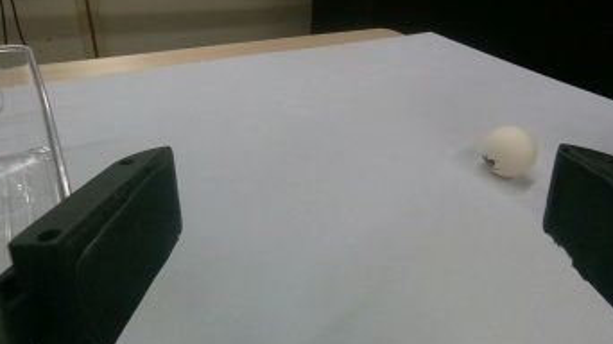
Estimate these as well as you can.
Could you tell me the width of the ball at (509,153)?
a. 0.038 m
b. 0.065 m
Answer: a.
